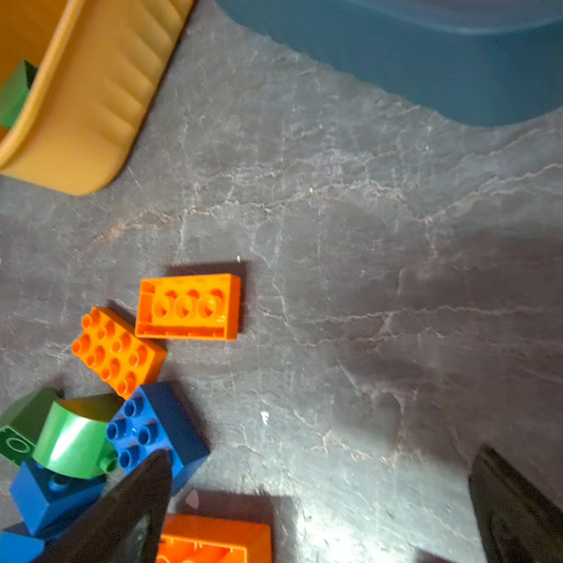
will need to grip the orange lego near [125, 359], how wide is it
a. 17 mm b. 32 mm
b. 32 mm

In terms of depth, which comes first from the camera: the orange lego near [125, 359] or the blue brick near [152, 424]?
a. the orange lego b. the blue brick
b. the blue brick

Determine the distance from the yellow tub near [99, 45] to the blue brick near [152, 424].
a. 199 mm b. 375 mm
a. 199 mm

